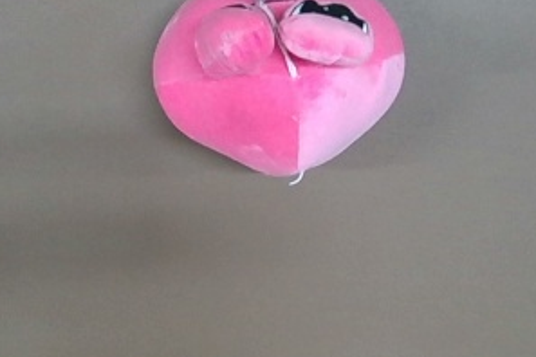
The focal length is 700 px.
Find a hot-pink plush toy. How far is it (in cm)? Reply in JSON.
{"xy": [277, 60], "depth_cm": 44.1}
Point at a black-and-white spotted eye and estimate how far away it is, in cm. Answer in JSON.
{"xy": [309, 6], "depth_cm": 43.2}
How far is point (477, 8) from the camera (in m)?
0.58
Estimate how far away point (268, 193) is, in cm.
61.2
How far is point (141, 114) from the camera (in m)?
0.61
